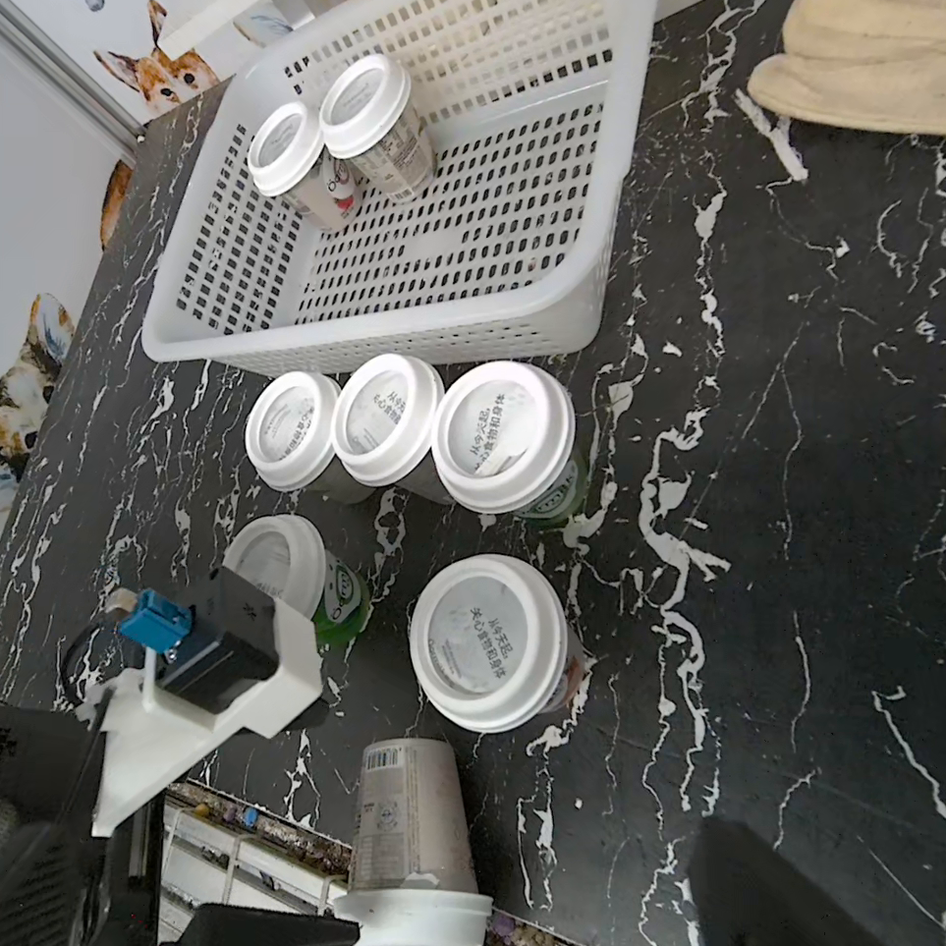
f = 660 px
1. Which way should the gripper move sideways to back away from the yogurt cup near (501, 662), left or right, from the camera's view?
left
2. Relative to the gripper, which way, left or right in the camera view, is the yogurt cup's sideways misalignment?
right
